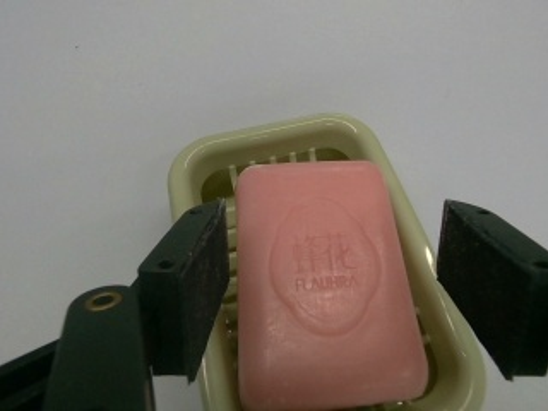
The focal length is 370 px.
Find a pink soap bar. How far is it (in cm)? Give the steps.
Location: (333, 355)
Endpoints: (239, 287), (407, 282)
Size in pixels = √((407 - 239)² + (287 - 282)²) = 168 px
Actual size ≈ 4.0 cm
Depth = focal length × actual size / size in pixels = 370 × 4.0 / 168 = 8.8 cm
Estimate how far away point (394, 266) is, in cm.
9.1
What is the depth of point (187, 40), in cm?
21.7
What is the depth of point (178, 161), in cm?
14.0
